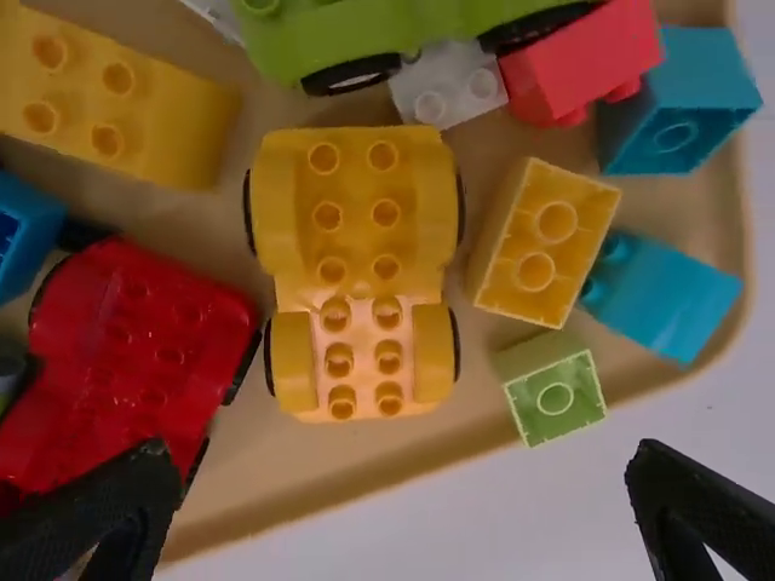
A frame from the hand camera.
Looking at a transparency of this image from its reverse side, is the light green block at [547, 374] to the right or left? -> left
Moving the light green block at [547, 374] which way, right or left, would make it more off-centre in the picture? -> right
